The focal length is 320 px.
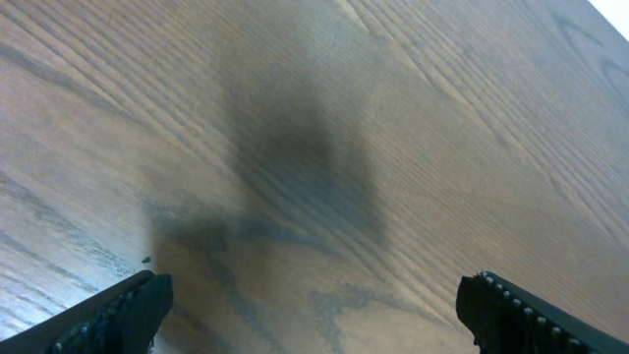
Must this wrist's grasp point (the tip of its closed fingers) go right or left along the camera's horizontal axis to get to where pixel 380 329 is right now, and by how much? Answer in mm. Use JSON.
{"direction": "right", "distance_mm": 45}

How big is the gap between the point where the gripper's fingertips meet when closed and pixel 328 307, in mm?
125

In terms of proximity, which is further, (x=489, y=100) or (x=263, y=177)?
(x=489, y=100)

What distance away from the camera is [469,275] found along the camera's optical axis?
25.7 centimetres

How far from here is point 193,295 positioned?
0.595ft

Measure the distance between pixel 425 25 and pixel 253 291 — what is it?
0.286 metres

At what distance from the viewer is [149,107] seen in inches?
7.73

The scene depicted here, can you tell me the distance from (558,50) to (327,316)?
1.407 ft

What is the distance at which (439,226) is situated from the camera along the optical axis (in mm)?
258

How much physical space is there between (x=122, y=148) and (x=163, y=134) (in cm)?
2.4

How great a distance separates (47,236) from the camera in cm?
16.3

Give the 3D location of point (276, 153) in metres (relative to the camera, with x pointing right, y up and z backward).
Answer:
(-0.027, 0.016, -0.221)

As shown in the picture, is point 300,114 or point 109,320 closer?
point 109,320

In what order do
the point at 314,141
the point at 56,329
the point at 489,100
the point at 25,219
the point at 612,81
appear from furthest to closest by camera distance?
the point at 612,81
the point at 489,100
the point at 314,141
the point at 25,219
the point at 56,329

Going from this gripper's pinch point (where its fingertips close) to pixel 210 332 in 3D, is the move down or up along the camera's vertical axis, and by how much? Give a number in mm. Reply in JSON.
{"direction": "down", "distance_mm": 54}

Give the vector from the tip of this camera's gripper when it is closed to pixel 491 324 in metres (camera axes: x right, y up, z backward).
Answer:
(0.049, -0.006, 0.009)

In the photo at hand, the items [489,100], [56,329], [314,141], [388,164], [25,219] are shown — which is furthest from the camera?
[489,100]

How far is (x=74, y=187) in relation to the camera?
172 mm

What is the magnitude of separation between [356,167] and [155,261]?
0.146 meters

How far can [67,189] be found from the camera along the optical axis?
171 millimetres

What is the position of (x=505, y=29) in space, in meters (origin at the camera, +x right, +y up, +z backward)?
(0.216, 0.170, -0.361)

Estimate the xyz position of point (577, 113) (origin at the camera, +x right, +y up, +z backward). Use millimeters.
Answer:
(310, 76, -376)

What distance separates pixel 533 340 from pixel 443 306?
187 millimetres

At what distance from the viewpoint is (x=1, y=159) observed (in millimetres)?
164

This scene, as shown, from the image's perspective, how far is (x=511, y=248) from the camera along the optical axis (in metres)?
0.282

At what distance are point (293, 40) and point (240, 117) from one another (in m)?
0.080

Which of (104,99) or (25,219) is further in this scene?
(104,99)
